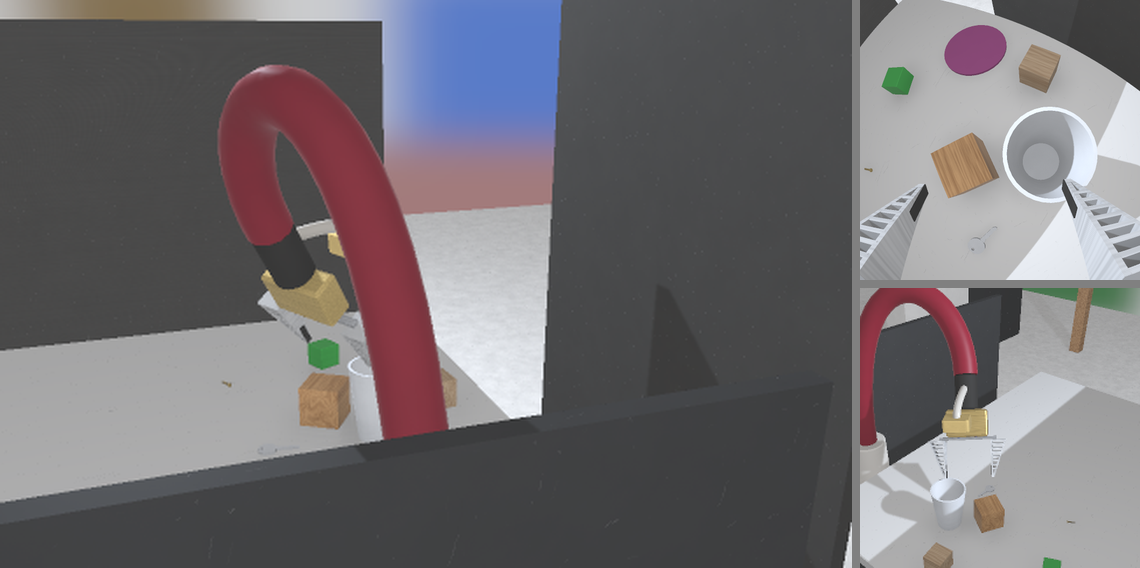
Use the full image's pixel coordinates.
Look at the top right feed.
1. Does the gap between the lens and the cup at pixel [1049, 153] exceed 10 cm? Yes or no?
yes
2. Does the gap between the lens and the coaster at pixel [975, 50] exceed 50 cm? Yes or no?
no
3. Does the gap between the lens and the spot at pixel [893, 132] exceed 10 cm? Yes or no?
yes
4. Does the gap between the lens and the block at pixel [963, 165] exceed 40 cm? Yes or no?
no
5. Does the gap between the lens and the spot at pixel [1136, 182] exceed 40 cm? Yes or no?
no
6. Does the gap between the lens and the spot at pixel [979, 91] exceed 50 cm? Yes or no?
no
